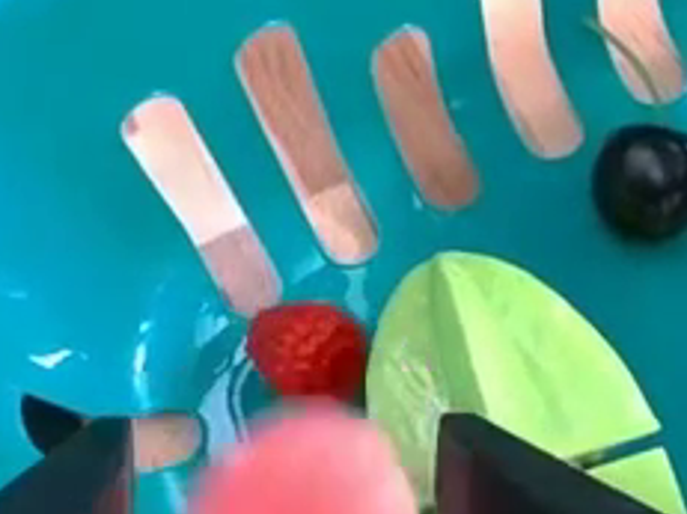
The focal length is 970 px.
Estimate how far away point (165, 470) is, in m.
0.22
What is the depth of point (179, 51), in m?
0.18
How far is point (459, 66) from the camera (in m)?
0.21
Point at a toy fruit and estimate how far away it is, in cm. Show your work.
Pixel: (301, 334)
Edges: (302, 395), (311, 303)
Span in the image = √((311 − 302)² + (395 − 303)²) = 92 px
Physical span ≈ 2.0 cm
Distance from the camera = focal length × physical span / span in the image = 970 × 2.0 / 92 = 21.1 cm
